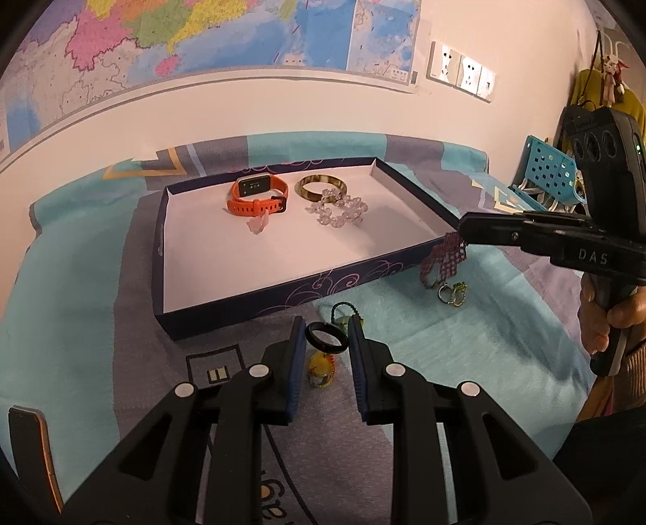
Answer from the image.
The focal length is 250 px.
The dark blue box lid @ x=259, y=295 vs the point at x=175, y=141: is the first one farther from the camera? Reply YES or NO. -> NO.
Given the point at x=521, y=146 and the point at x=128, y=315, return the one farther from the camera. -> The point at x=521, y=146.
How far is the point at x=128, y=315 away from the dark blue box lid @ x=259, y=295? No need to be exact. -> 12 cm.
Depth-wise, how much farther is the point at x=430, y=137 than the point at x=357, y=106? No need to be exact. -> 10 cm.
